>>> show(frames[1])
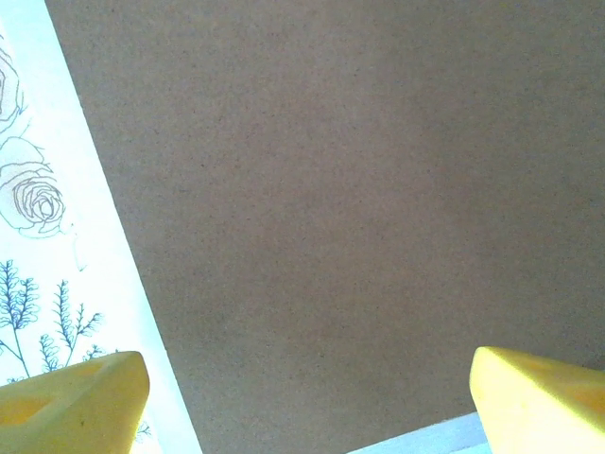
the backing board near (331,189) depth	13.3 centimetres
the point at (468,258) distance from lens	14.3 centimetres
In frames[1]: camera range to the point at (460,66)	13.2 centimetres
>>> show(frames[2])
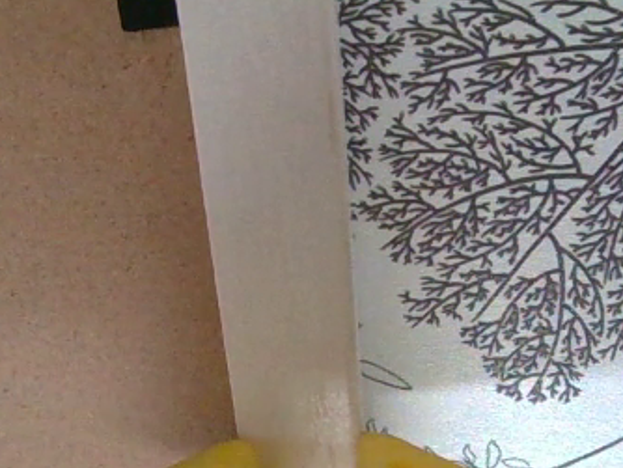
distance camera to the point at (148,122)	9.1 centimetres
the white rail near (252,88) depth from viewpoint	8.0 centimetres
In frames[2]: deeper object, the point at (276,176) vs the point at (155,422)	the point at (155,422)
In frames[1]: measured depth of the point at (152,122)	12.4 centimetres
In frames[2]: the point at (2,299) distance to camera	10.2 centimetres
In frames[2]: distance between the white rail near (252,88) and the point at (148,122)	1.8 centimetres
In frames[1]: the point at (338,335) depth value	14.1 centimetres
